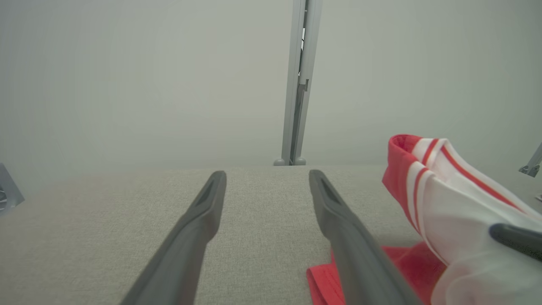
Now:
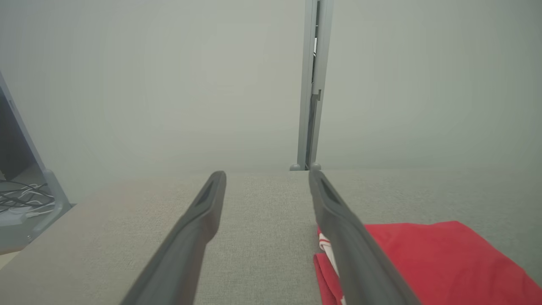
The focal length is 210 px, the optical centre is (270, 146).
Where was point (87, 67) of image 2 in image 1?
[42, 43]
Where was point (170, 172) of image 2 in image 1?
[140, 166]
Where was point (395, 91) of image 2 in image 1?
[384, 85]
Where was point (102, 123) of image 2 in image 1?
[60, 109]
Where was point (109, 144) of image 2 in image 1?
[69, 133]
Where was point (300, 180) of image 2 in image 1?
[287, 176]
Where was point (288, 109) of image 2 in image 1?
[273, 100]
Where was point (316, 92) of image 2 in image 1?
[303, 82]
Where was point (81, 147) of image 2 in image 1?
[35, 136]
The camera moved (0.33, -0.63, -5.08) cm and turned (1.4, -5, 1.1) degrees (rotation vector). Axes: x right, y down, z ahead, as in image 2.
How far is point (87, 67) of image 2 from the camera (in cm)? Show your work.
In image 1: (42, 43)
Lens distortion: too large to triangulate
Depth ≈ 61.2 cm
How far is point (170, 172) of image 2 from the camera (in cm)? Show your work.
In image 1: (140, 166)
Lens distortion: small
With the camera's turn undone = (140, 166) rotated by (-1.4, 5, -1.1) degrees = (164, 172)
Disparity in x = 164 - 170 = -6 px, too small to triangulate
Depth ≈ 76.5 cm
